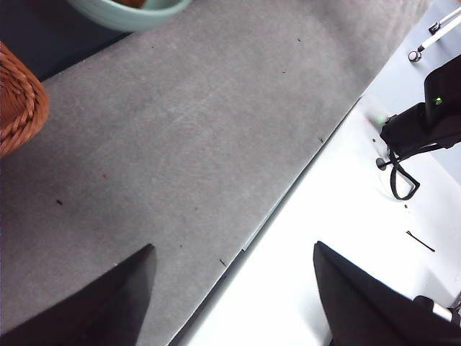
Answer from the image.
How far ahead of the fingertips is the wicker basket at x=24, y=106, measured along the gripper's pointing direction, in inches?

5.2 in.

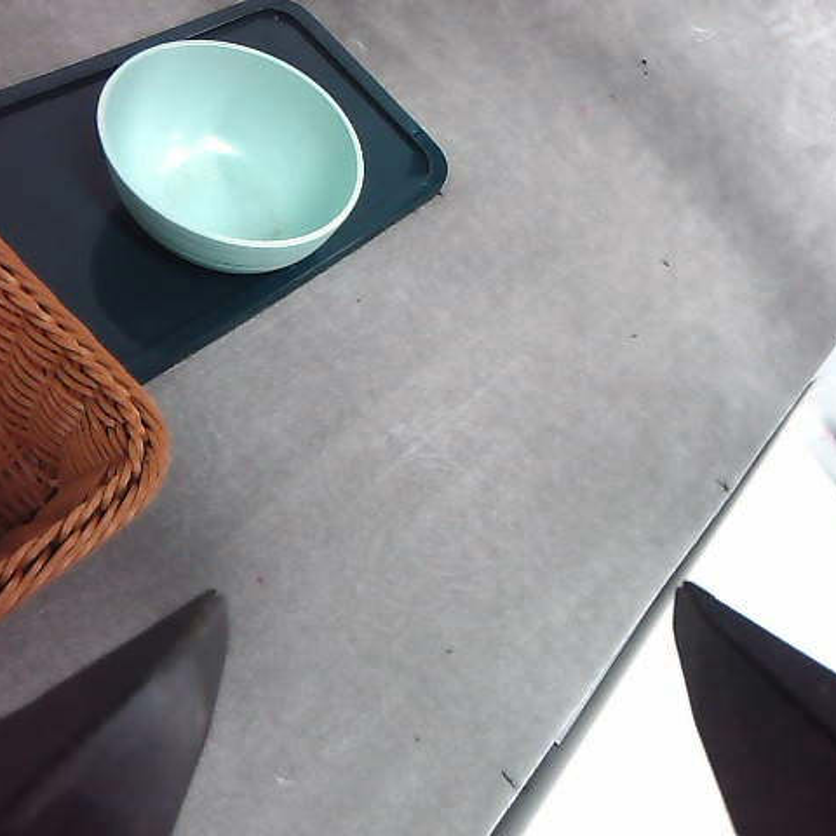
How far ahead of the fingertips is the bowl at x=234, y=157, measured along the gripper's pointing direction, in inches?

13.6 in.

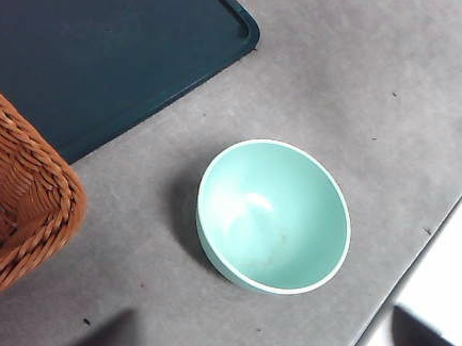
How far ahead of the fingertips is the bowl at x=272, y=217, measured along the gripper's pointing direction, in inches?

10.7 in.

